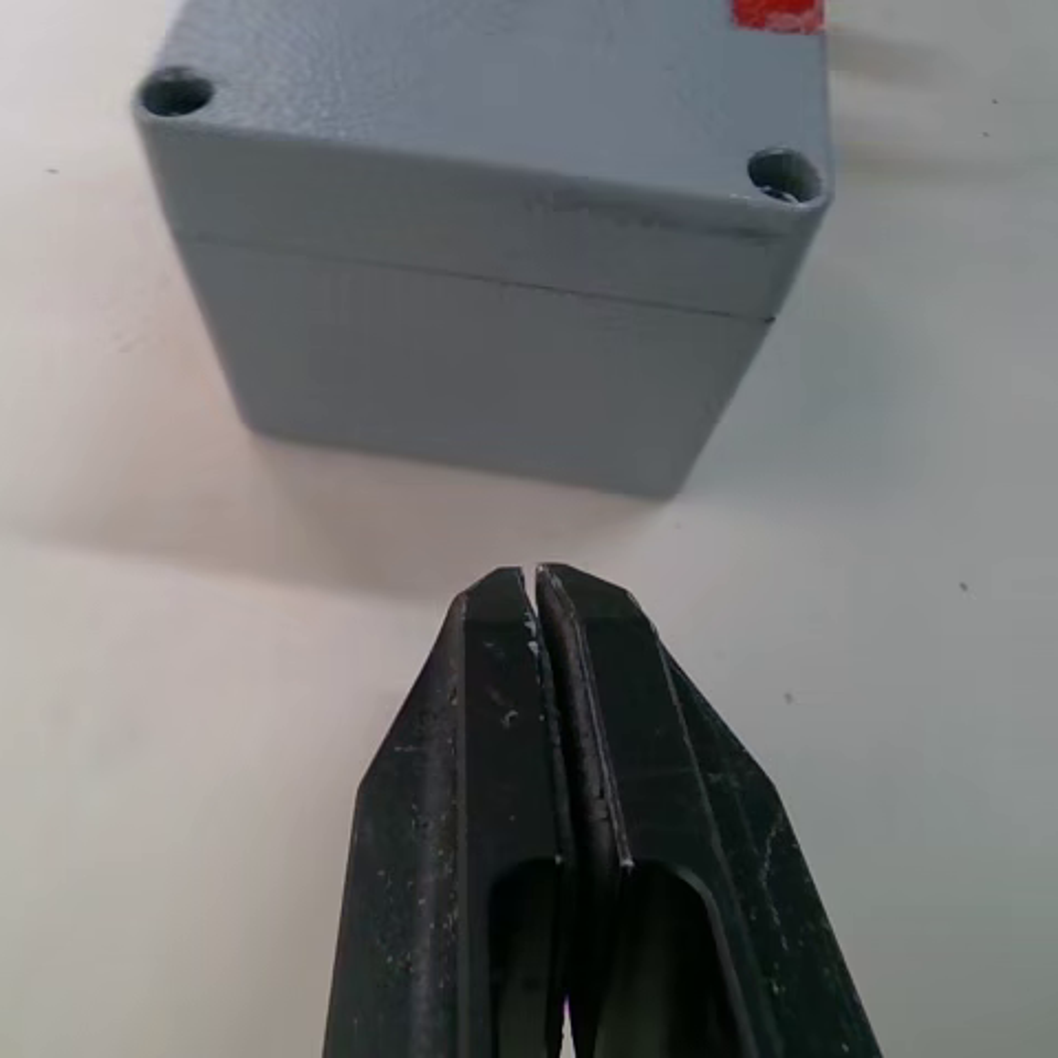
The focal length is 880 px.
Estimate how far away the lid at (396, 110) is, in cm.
9.3
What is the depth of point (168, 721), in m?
0.118
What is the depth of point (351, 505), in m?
0.136
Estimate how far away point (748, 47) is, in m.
0.097
